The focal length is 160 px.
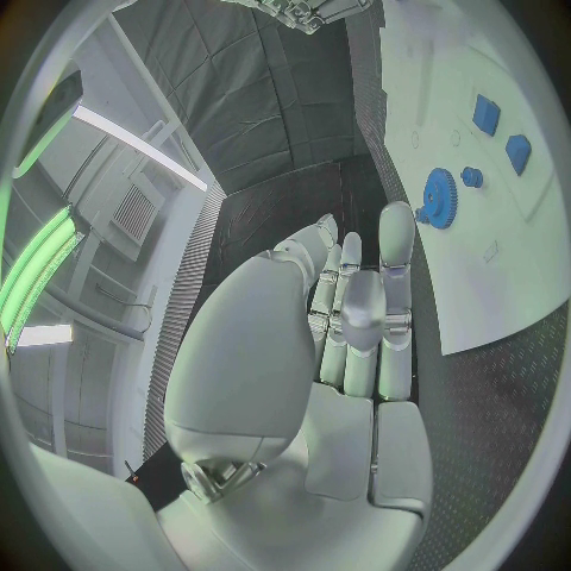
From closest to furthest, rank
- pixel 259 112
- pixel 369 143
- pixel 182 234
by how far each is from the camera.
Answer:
1. pixel 369 143
2. pixel 259 112
3. pixel 182 234

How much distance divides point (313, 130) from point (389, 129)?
87.2 centimetres

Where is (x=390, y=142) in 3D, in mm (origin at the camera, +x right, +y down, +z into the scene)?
(220, -249, 252)

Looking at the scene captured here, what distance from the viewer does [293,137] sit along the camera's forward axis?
0.941 m

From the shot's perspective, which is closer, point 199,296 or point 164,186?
point 199,296

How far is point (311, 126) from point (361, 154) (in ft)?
1.298

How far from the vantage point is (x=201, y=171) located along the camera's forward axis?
6.215ft

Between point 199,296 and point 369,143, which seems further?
point 199,296

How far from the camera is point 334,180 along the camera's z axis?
3.066 ft

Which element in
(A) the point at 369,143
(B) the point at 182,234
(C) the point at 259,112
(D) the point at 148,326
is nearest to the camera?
(A) the point at 369,143

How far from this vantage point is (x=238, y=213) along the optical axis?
1.174 meters

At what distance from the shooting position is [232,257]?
1.030 metres

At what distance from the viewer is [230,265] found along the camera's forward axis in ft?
3.324

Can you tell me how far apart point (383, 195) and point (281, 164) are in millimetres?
763

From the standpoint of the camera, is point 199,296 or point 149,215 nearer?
point 199,296

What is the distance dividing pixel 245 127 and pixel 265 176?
1.186 ft

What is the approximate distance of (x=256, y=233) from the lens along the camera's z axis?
3.356 ft

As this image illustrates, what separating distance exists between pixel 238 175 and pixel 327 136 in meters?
0.749

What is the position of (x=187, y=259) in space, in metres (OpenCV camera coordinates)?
(-0.864, -0.184, 1.215)

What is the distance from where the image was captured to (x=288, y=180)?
1.099 metres

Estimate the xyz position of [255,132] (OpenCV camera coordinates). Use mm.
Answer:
(-233, -868, 925)

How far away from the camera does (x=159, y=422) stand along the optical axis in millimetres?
789

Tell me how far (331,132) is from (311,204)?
0.460m
